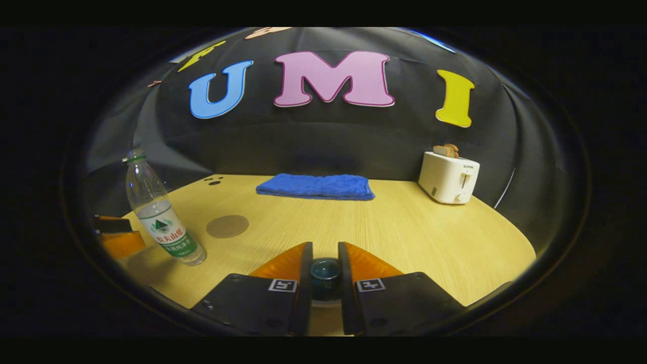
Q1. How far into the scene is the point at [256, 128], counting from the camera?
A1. 45.0 centimeters

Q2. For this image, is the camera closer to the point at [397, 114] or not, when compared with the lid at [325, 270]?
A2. no

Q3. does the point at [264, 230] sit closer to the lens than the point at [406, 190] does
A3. yes

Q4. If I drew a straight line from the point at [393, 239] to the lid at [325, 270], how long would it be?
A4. 19.0 centimeters

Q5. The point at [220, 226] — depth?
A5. 25.8 centimeters

